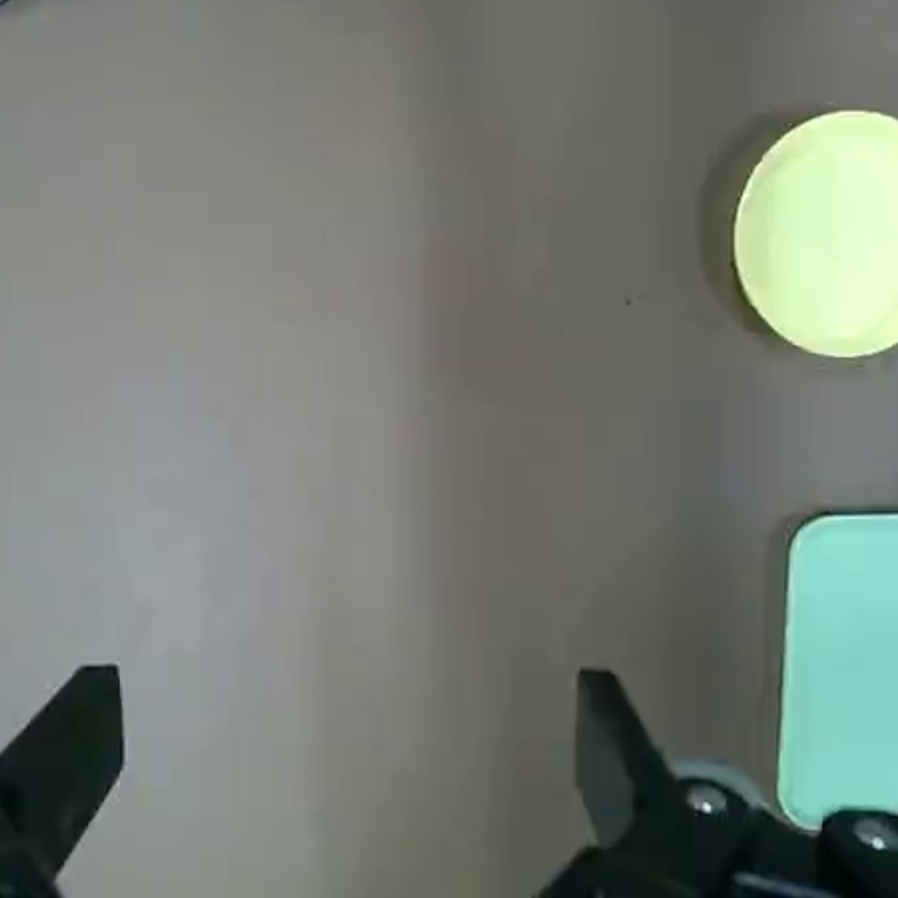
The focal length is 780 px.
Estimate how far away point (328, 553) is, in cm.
60.4
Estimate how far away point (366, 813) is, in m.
0.62
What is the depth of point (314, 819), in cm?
62.3
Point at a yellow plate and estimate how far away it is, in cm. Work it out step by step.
Position in the image: (851, 210)
Opposite edges: (849, 112), (849, 356)
Span in pixels = 356 - 112 = 244 px
Actual span ≈ 18.6 cm
Depth = focal length · actual span / span in pixels = 780 · 18.6 / 244 = 59.5 cm
